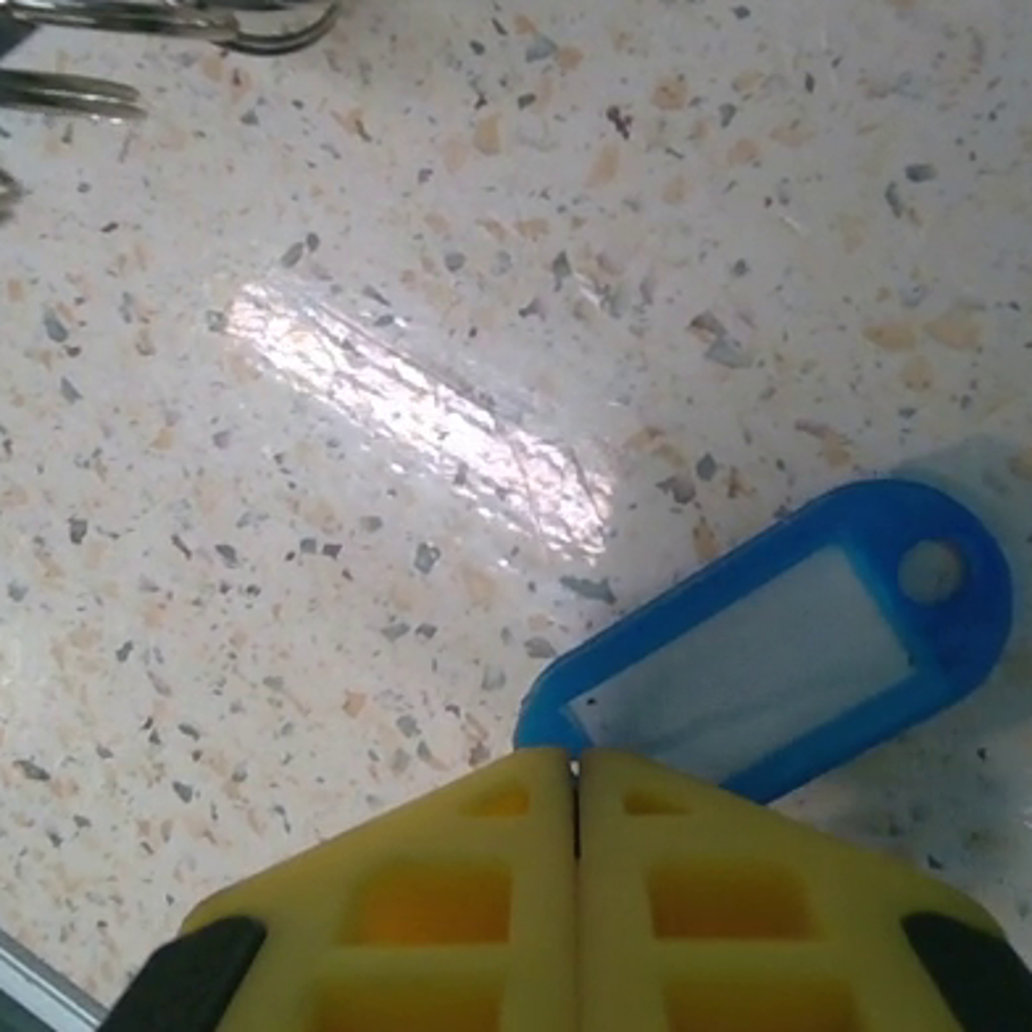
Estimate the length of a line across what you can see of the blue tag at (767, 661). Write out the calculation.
Real size ~ 2.1 cm
Edges: (710, 567), (832, 767)
Size in pixels = sqrt((832 - 710)**2 + (767 - 567)**2) = 234 px
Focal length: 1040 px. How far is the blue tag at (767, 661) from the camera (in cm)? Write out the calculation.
Distance = focal length * real size / size in pixels = 1040 * 2.1 / 234 = 9.3 cm
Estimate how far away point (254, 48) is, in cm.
10.1
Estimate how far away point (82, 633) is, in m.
0.127
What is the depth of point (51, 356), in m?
0.119
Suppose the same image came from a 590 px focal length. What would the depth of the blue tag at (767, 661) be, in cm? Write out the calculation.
Distance = focal length * real size / size in pixels = 590 * 2.1 / 234 = 5.3 cm
